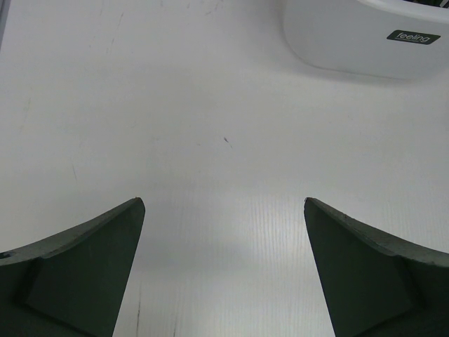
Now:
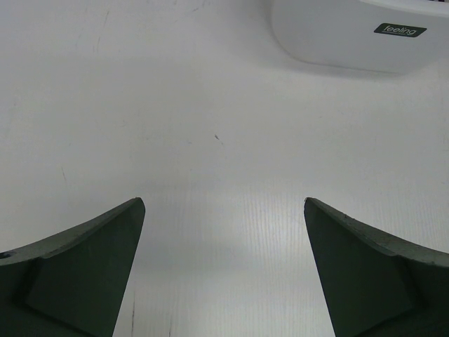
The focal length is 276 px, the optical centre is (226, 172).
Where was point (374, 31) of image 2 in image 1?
[387, 37]
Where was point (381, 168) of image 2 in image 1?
[390, 175]
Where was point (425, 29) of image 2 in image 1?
[439, 36]
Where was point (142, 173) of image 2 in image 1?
[150, 173]
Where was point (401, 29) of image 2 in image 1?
[414, 36]
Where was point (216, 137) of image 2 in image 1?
[225, 139]
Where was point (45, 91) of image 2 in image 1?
[58, 90]
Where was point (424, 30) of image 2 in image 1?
[437, 38]
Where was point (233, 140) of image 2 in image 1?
[242, 142]
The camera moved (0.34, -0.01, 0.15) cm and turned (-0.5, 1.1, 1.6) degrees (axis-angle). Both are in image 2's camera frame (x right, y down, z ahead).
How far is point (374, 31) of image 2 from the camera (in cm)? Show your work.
Same point in image 1: (387, 37)
Lens distortion: small
With the camera's turn undone = (387, 37) rotated by (0.5, -1.1, -1.6) degrees = (377, 31)
Shift in x = 377 - 374 = 3 px, too small to triangulate
Estimated depth ~ 26.8 cm
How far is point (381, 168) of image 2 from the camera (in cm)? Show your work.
Same point in image 1: (390, 175)
Lens distortion: small
With the camera's turn undone = (390, 175) rotated by (0.5, -1.1, -1.6) degrees = (383, 168)
Shift in x = 383 - 381 = 2 px, too small to triangulate
Estimated depth ~ 34.4 cm
